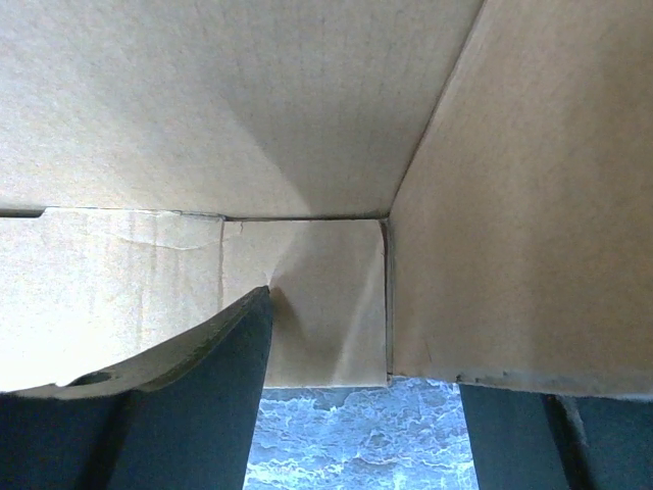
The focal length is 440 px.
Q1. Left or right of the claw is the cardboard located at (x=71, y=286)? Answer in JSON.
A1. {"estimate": "left"}

